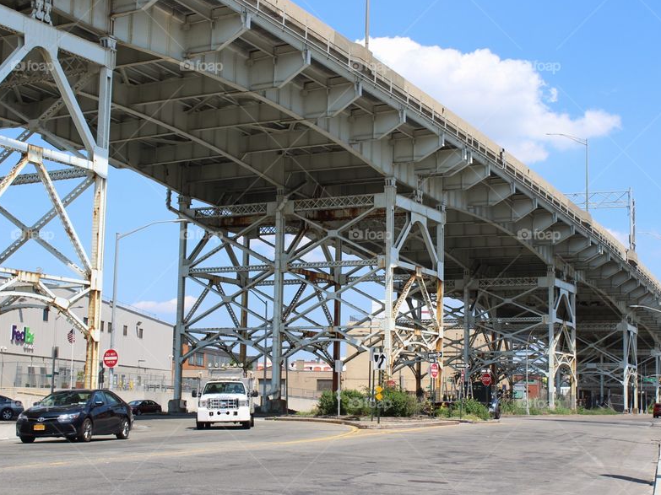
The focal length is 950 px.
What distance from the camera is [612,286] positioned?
76759 millimetres

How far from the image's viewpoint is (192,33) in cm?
3261

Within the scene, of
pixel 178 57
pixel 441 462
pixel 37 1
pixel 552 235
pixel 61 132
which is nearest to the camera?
pixel 441 462

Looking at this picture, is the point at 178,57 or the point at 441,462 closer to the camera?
the point at 441,462

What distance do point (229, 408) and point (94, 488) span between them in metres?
19.5

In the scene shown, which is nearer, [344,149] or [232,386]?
[232,386]

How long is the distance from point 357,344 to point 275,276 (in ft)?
18.1

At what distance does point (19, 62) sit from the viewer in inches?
1090

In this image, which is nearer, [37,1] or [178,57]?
[37,1]

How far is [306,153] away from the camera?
4679 cm

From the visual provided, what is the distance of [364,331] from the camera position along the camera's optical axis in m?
47.3

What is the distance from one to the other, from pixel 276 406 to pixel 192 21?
2061 cm

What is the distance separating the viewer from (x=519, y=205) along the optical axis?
55.1 meters

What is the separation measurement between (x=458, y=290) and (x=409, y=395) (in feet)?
96.2

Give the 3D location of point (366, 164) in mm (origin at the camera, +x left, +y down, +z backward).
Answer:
(-1688, -3884, -44214)

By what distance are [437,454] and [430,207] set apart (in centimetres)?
3068

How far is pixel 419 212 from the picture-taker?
46.8m

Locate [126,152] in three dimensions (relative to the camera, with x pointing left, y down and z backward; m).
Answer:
(9.69, -4.53, -45.43)

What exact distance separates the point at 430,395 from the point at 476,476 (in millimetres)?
32433

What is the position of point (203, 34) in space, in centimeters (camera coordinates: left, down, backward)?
(432, -721, -3241)

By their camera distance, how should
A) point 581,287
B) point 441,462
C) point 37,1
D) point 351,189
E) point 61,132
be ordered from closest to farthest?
point 441,462 < point 37,1 < point 61,132 < point 351,189 < point 581,287

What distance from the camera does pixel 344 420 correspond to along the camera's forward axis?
3783 cm

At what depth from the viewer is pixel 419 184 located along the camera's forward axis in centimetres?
4714
